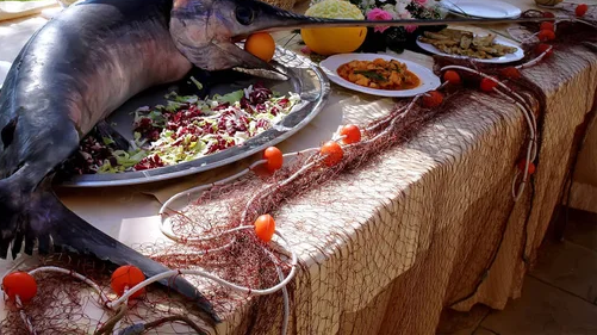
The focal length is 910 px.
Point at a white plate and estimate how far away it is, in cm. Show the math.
Location: (395, 93)
Opposite edges: (319, 66), (440, 84)
Size in the image = √((440 - 319)² + (84 - 66)²) = 122 px
Actual size ≈ 29.2 cm
Distance from the camera = focal length × actual size / size in the image = 910 × 29.2 / 122 = 217.8 cm
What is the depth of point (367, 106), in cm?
206.5
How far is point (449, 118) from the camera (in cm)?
200.9
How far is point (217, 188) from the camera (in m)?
1.72
